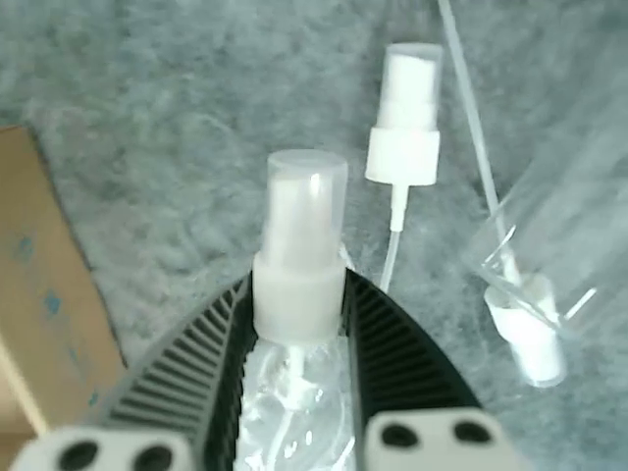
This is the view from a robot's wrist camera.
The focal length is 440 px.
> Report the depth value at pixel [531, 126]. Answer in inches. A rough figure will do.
Around 6 inches
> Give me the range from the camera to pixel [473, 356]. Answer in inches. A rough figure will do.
Around 7 inches
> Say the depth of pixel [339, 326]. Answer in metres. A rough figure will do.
Around 0.13 metres
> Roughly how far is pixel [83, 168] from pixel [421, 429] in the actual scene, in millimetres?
Around 147 millimetres
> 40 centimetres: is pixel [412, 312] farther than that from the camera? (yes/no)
No
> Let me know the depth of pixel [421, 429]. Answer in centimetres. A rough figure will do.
Around 7 centimetres
